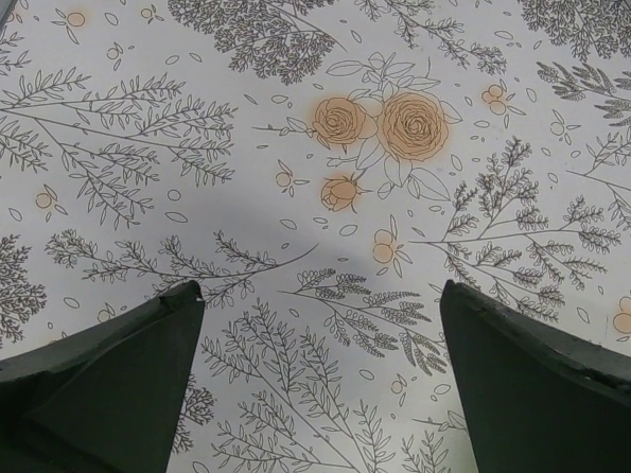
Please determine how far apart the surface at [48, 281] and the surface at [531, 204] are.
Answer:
My estimate is 25.1 centimetres.
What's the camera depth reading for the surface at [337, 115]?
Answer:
About 22.3 centimetres.
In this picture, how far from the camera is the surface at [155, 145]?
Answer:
That's 21.4 centimetres.
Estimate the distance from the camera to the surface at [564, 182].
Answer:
22.8 centimetres or so.
